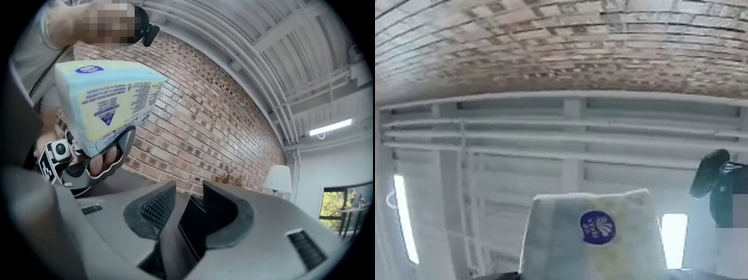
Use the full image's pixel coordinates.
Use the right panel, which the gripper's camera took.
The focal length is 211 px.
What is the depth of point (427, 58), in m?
0.770
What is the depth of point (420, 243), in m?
2.759
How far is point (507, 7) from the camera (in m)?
0.456
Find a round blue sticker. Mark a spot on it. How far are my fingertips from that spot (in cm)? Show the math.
Where the fingertips would meet: pixel (597, 260), depth ≈ 11.0 cm
Round blue sticker: pixel (598, 225), depth ≈ 9.6 cm
Ahead = object depth - fingertip depth = 9.6 - 11.0 = -1.4 cm
Right of the fingertips ≈ -0.1 cm
Down from the fingertips ≈ -2.4 cm
Straight-line distance = √(ahead² + right² + down²) = √((-1.4)² + (-0.1)² + (-2.4)²) = 2.8 cm
